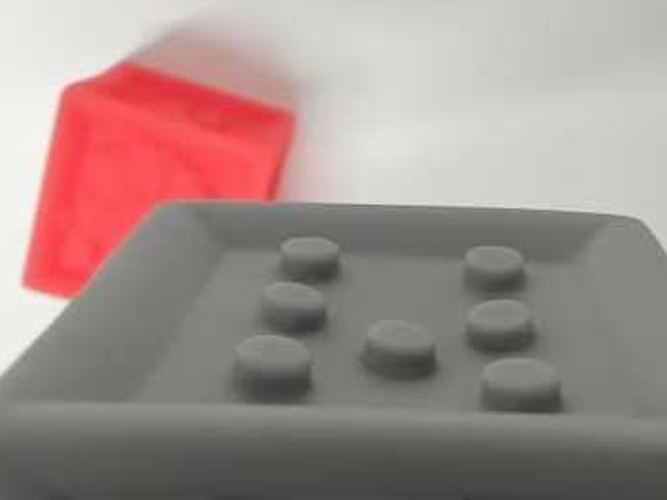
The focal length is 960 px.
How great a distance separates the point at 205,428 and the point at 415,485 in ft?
0.052

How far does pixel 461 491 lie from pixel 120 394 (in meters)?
0.027

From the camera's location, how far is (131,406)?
0.239 feet

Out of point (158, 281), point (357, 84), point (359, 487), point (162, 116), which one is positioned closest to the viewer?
point (359, 487)

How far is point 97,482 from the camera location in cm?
7.1

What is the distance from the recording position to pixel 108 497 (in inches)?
2.82

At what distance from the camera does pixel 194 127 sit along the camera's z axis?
0.793 ft

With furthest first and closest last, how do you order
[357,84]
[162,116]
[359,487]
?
[357,84]
[162,116]
[359,487]

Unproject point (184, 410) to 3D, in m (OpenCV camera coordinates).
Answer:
(-0.011, 0.012, 0.072)

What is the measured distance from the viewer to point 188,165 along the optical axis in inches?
9.60

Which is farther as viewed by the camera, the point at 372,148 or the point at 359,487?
the point at 372,148

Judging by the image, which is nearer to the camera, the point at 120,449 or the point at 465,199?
the point at 120,449

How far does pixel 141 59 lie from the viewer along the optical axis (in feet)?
0.943

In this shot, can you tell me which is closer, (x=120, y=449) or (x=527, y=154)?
(x=120, y=449)

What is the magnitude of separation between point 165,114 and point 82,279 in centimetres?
5.0

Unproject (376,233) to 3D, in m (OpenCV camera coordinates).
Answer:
(0.005, -0.002, 0.103)

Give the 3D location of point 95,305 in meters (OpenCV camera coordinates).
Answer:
(-0.021, 0.005, 0.086)

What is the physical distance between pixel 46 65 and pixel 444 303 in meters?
0.228

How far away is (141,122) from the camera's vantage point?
0.793 feet

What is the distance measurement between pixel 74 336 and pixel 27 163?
232 mm

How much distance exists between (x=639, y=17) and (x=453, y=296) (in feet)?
0.679

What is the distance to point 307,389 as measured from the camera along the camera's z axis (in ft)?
0.250

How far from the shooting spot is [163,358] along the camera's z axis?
81mm
